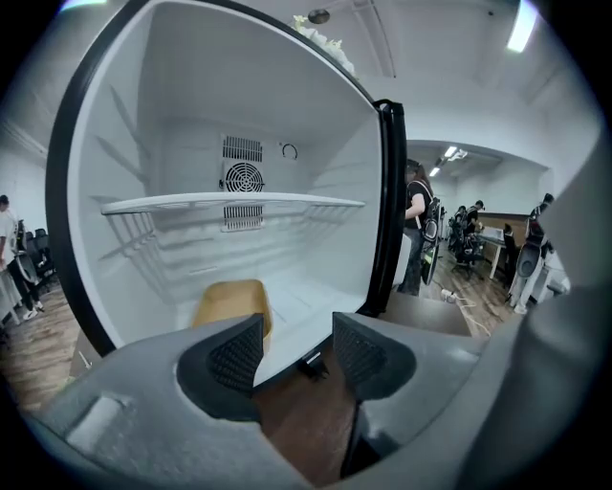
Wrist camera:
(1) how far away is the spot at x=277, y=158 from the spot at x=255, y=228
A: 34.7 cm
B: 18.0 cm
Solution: B: 18.0 cm
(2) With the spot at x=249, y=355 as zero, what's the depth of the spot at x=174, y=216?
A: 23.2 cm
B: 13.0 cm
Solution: B: 13.0 cm
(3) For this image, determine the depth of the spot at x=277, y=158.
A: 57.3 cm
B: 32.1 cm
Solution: B: 32.1 cm
